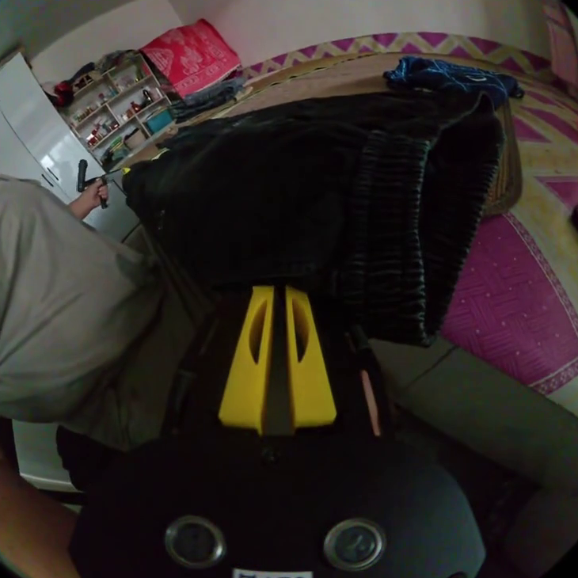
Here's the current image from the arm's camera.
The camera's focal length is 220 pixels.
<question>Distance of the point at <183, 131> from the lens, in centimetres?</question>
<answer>85 cm</answer>
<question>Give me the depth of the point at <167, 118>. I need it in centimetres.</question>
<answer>222 cm</answer>
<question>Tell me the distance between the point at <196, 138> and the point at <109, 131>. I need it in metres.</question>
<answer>2.74 m</answer>
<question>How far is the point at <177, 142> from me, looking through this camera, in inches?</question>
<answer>29 in</answer>
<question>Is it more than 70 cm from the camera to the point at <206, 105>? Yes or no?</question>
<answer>Yes</answer>
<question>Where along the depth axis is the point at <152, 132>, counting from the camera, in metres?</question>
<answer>2.21 m</answer>
